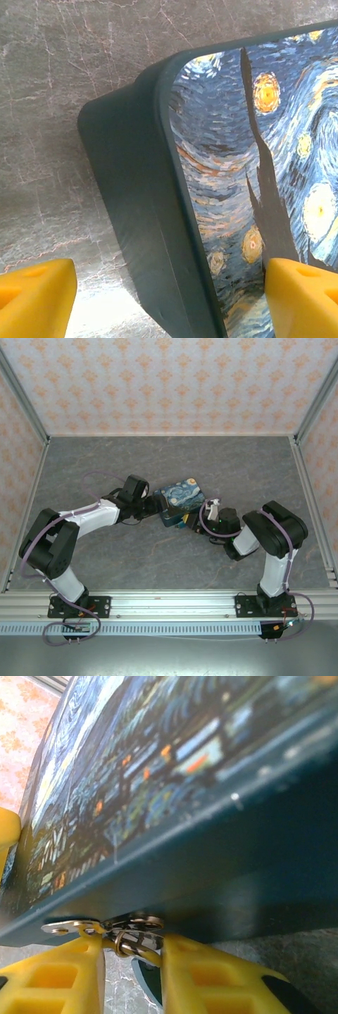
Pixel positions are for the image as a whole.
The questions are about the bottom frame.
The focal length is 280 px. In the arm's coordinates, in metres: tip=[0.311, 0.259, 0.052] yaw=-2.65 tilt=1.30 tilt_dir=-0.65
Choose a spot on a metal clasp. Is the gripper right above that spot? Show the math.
Metal clasp: pixel (70, 926)
Where the gripper would land: (134, 945)
Offset right in the image ≈ 0.003 m
Offset up in the image ≈ 0.002 m
Image right, in the arm's axes = (cos(yaw), sin(yaw)) = (cos(-2.65), sin(-2.65)) = (-0.882, -0.472)
Image up, in the arm's axes = (-sin(yaw), cos(yaw)) = (0.472, -0.882)
Move = offset right × image right + offset up × image up = 0.003 × (-0.882, -0.472) + 0.002 × (0.472, -0.882) = (-0.002, -0.003) m
Target = tip + move = (0.311, 0.259) + (-0.002, -0.003) = (0.309, 0.256) m
Length of the move = √((-0.002)² + (-0.003)²) = 0.004 m
Lined up (within 0.02 m)? 0.004 < 0.02, so yes
